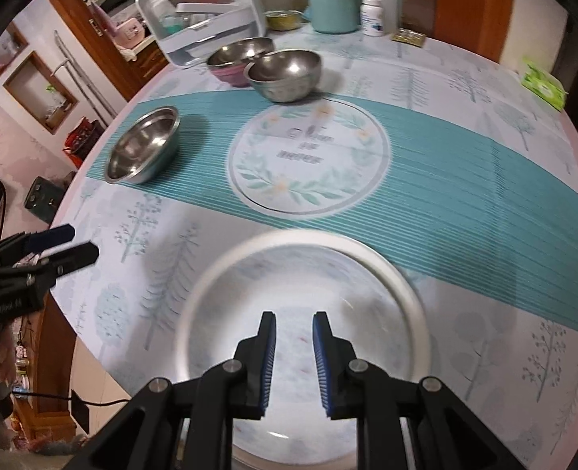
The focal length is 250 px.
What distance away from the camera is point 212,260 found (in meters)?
0.24

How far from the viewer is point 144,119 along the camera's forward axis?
1.078ft

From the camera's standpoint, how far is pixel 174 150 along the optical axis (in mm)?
314

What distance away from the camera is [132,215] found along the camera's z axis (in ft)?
0.99

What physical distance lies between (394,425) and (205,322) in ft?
0.65

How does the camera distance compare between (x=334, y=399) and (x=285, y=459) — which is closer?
(x=334, y=399)

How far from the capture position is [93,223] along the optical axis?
1.066 feet

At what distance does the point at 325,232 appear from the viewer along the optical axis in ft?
0.69

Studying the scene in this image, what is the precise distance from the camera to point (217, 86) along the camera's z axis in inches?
15.44

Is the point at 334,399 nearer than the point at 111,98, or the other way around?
the point at 334,399

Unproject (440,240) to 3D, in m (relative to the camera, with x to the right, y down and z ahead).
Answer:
(0.147, 0.003, 0.204)

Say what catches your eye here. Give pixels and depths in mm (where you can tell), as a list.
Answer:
- teal jar [332, 9]
- round table [492, 99]
- green packet [544, 82]
- white bottle [374, 16]
- white deep plate [292, 275]: 204 mm

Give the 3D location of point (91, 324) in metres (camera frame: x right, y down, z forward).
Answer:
(-0.288, 0.121, 0.249)

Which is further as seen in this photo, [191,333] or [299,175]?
[299,175]

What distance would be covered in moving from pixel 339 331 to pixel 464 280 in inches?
5.09

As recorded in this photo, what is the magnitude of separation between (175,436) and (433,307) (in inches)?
8.29

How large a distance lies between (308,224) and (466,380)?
217 mm

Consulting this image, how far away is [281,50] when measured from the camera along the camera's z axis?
0.30 metres
